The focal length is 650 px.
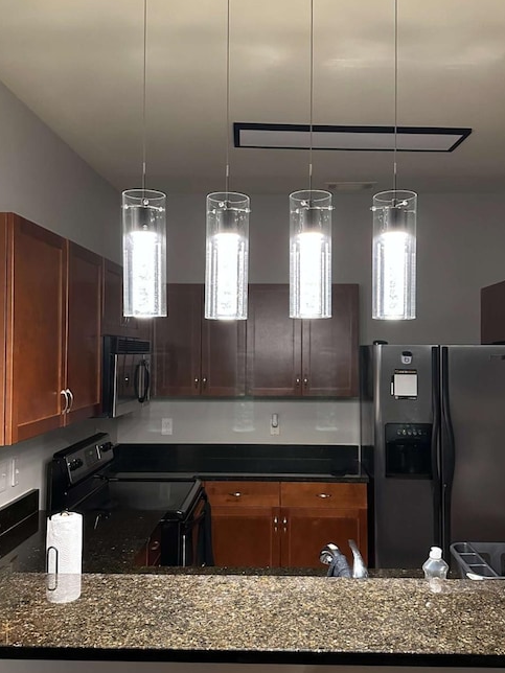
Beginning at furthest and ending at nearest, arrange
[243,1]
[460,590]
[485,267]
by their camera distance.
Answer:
[485,267] → [243,1] → [460,590]

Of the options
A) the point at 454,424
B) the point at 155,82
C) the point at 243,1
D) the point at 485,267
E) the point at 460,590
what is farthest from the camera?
the point at 485,267

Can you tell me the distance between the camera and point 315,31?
7.42 feet

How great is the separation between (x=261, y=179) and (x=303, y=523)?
225 centimetres

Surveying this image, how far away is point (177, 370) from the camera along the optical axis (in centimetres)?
447

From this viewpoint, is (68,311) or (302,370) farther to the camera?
(302,370)

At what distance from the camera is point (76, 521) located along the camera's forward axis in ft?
5.85

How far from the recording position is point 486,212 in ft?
15.3

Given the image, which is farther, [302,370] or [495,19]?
[302,370]

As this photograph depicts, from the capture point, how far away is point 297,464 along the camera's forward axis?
4.61 m

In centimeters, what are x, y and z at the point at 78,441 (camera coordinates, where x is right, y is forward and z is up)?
(-103, 391, -63)

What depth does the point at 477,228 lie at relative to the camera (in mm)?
4662

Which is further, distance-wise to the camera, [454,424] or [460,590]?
[454,424]

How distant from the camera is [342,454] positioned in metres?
4.66

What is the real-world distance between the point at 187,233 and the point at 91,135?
147 centimetres

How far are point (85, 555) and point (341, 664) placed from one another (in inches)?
67.4

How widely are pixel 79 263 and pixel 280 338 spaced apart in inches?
71.2

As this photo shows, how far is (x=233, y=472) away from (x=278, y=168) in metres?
2.04

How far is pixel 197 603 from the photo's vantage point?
131 centimetres

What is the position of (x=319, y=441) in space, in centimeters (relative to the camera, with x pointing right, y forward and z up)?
(49, 468, -76)

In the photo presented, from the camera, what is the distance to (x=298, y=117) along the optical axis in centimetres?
309

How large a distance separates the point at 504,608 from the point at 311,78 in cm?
204

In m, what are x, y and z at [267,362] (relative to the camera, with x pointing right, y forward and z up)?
(0.10, 4.44, -0.18)
